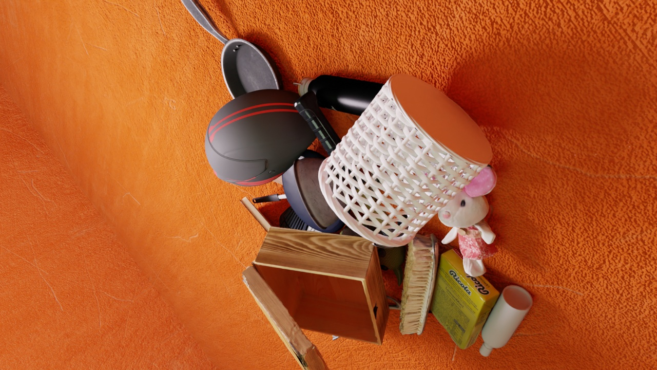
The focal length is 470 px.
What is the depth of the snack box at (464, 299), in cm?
91.0
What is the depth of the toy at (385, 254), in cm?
101.1
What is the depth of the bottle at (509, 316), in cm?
88.5
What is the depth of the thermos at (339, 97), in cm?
85.1
